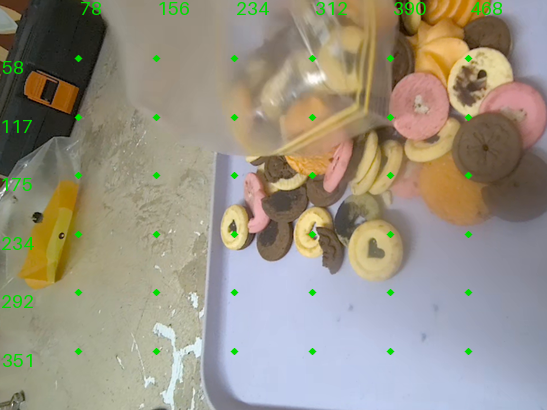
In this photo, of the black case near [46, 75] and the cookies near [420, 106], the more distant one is the black case.
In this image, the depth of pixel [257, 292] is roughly 10 inches.
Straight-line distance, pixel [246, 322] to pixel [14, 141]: 18 inches.
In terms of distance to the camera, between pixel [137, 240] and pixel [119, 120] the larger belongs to pixel [119, 120].
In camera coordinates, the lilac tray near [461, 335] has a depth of 6 inches.
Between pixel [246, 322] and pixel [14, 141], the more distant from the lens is pixel [14, 141].
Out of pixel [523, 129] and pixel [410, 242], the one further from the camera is pixel [410, 242].
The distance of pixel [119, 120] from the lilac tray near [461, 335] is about 18 inches.
